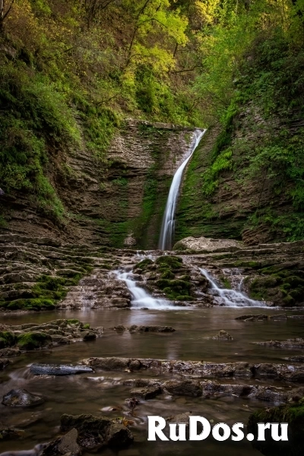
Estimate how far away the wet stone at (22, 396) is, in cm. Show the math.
Opposite edges: (2, 398), (43, 398)
Physical size ≈ 27.9 cm
Size in pixels = 43 - 2 = 41 px
Focal length ≈ 390 px
Distance from the camera = focal length * physical size / size in pixels = 390 * 27.9 / 41 = 265.4 cm
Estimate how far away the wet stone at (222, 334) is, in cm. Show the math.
Opposite edges: (212, 337), (233, 338)
Physical size ≈ 27.2 cm
Size in pixels = sqrt((233 - 212)^2 + (338 - 337)^2) = 21 px
Distance from the camera = focal length * physical size / size in pixels = 390 * 27.2 / 21 = 505.1 cm
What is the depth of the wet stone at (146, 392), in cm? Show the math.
Opposite edges: (130, 395), (162, 390)
Physical size ≈ 22.8 cm
Size in pixels = sqrt((162 - 130)^2 + (395 - 390)^2) = 32 px
Distance from the camera = focal length * physical size / size in pixels = 390 * 22.8 / 32 = 277.9 cm
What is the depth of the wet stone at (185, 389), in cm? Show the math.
Opposite edges: (163, 386), (202, 390)
Physical size ≈ 28.7 cm
Size in pixels = sqrt((202 - 163)^2 + (390 - 386)^2) = 39 px
Distance from the camera = focal length * physical size / size in pixels = 390 * 28.7 / 39 = 287.0 cm
